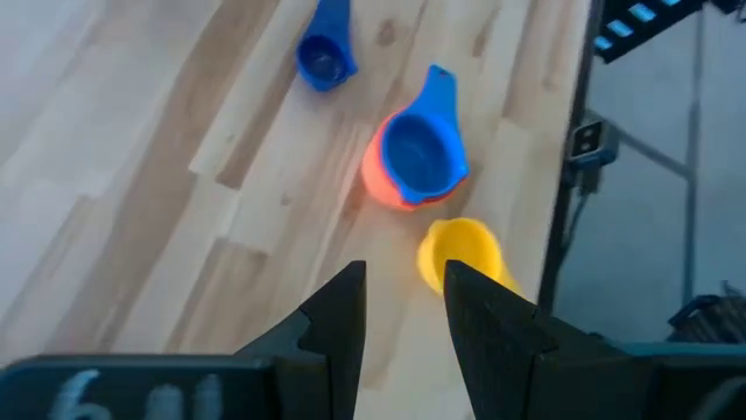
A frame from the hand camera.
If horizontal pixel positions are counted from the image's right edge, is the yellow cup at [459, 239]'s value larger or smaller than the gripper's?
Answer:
Smaller.
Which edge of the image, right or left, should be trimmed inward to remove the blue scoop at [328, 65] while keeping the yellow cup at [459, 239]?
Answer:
Left.
